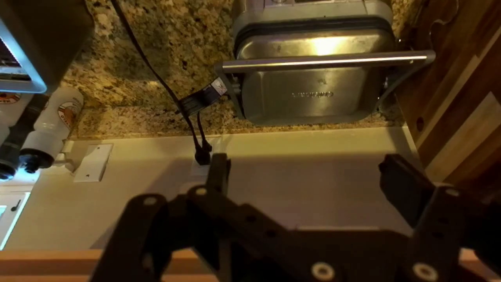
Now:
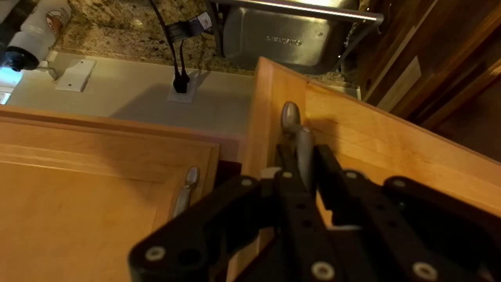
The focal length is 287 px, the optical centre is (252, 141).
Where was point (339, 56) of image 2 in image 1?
[378, 98]
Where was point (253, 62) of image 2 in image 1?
[279, 120]
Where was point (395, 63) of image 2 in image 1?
[457, 100]
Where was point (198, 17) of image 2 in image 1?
[212, 84]
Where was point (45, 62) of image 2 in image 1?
[62, 155]
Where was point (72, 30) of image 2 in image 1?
[86, 116]
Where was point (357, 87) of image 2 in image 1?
[403, 124]
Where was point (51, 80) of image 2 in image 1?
[69, 173]
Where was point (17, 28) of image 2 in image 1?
[30, 127]
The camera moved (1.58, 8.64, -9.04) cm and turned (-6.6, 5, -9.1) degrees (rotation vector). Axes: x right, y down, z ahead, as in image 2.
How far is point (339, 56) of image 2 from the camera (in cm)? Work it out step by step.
In image 1: (378, 98)
Lens distortion: small
Without the rotation = (378, 98) rotated by (6.6, -5, 9.1) degrees = (359, 84)
Disparity in y = 84 - 56 = 28 px
Pixels from centre = 84 - 141 = -57 px
Depth = (focal length * move down - pixels from centre * move ahead) / disparity = (287 * 8.64 - (-57) * (-9.04)) / 28 = (2479.68 - 515.28) / 28 = 1964.4 / 28 = 70.2 cm
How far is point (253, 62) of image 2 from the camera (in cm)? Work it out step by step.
In image 1: (279, 120)
Lens distortion: small
Without the rotation = (279, 120) rotated by (6.6, -5, 9.1) degrees = (260, 89)
Disparity in y = 89 - 62 = 27 px
Pixels from centre = 89 - 141 = -52 px
Depth = (focal length * move down - pixels from centre * move ahead) / disparity = (287 * 8.64 - (-52) * (-9.04)) / 27 = (2479.68 - 470.08) / 27 = 2009.6 / 27 = 74.4 cm
